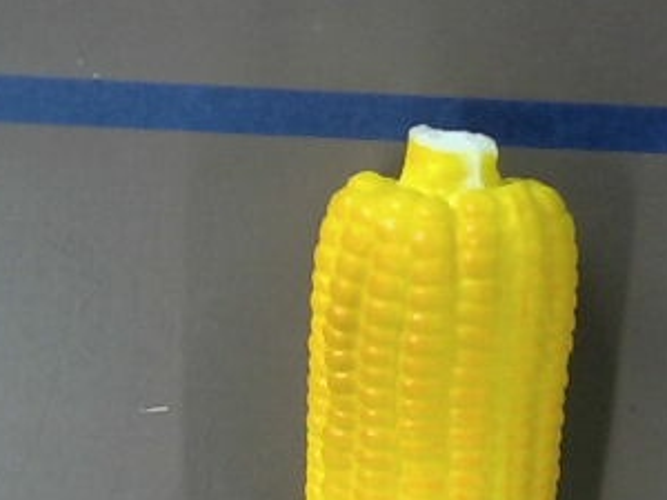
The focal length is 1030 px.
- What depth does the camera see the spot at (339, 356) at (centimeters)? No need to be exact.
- The spot at (339, 356) sits about 19 cm away.
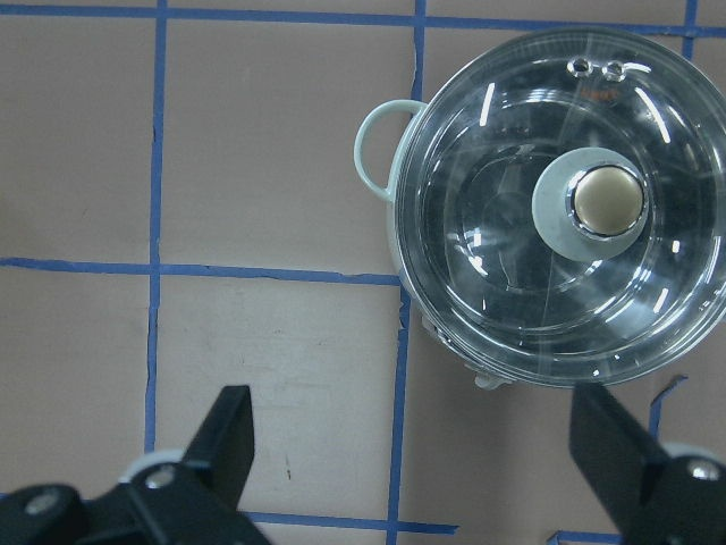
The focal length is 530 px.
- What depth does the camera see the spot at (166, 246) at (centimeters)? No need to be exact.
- The spot at (166, 246) sits about 49 cm away.
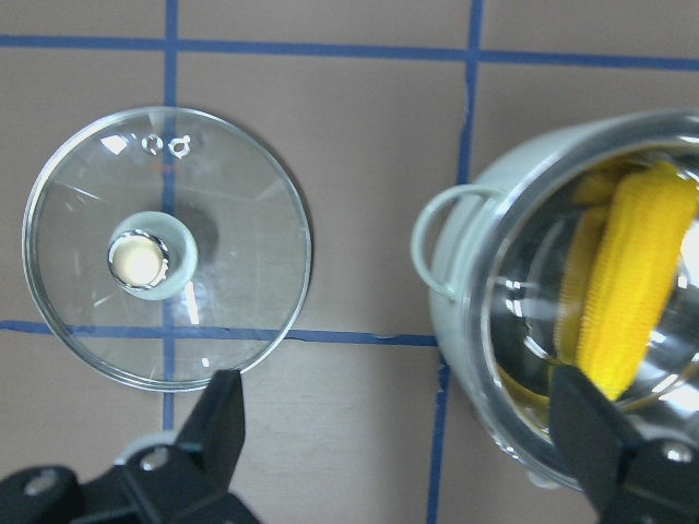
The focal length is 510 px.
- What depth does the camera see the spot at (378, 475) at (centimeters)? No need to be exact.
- The spot at (378, 475) sits about 45 cm away.
